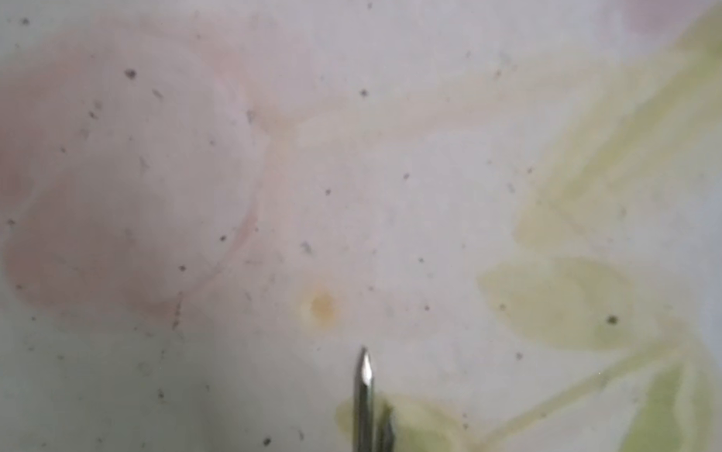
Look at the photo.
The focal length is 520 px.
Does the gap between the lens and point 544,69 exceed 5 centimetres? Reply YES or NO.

YES

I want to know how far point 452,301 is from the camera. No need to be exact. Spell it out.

Ten centimetres

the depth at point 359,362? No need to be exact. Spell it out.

Ten centimetres

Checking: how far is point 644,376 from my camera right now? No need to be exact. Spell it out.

Ten centimetres

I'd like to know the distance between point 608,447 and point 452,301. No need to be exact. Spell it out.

Four centimetres

